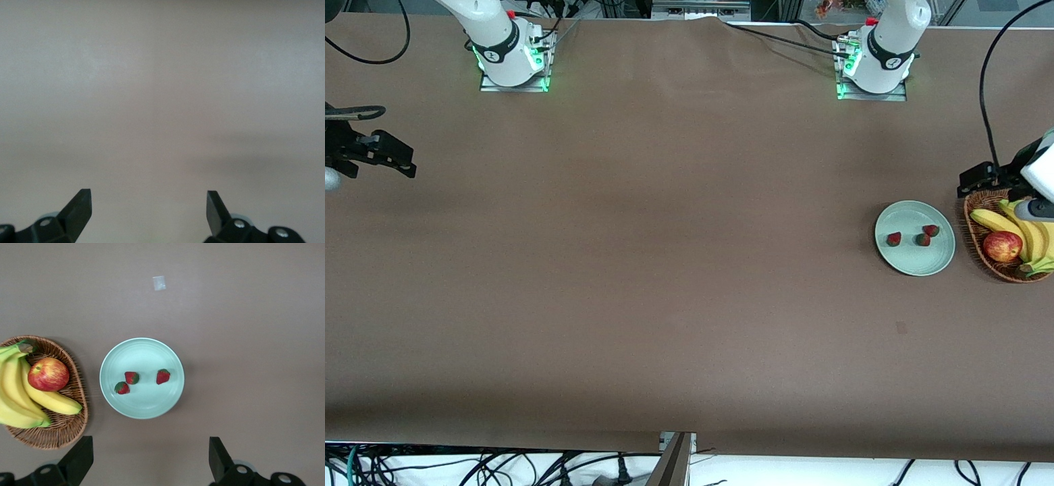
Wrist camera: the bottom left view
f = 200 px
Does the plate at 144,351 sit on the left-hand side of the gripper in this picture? yes
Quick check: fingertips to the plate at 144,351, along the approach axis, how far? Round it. 31 centimeters forward.
